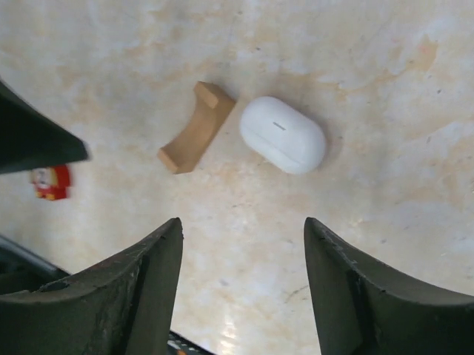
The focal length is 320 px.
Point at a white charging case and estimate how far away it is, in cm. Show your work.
Location: (281, 133)
Endpoints: (244, 110), (321, 161)
Size in the image = sqrt((321 - 244)**2 + (161 - 110)**2) = 92 px
True size ~ 6.5 cm
Distance = focal length * true size / size in the image = 320 * 6.5 / 92 = 22.6 cm
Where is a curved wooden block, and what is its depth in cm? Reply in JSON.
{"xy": [181, 154], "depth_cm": 26.8}
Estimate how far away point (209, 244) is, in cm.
28.9
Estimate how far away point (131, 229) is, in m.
0.337
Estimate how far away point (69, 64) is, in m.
0.347
